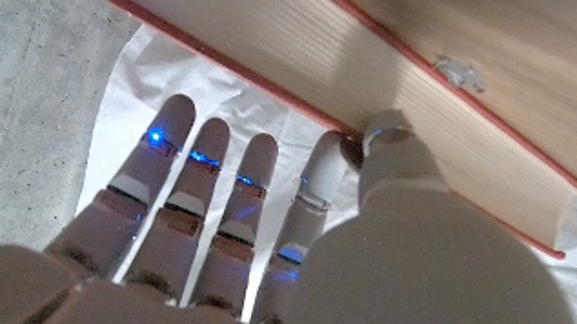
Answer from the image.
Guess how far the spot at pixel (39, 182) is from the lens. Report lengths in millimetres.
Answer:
roughly 677 mm
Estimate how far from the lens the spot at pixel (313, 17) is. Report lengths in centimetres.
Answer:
roughly 13.8 cm
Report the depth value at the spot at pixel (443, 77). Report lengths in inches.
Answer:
roughly 6.3 in
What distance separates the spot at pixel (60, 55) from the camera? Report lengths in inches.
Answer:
roughly 24.1 in
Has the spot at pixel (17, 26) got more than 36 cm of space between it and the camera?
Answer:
yes
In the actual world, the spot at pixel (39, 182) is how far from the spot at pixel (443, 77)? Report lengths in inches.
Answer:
roughly 28.1 in
